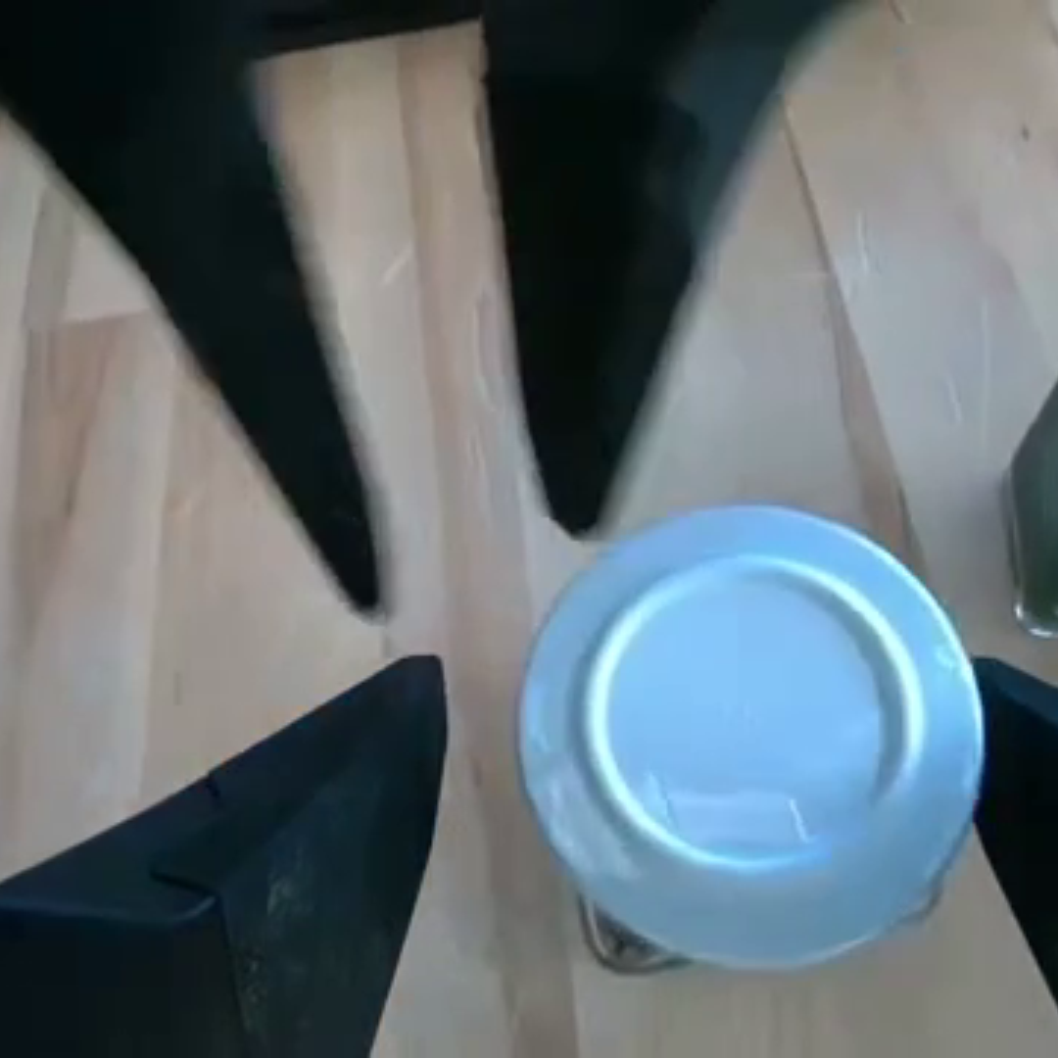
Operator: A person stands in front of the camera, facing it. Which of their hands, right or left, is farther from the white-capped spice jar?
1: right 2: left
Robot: 1
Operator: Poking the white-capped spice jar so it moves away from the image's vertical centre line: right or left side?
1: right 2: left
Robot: 2
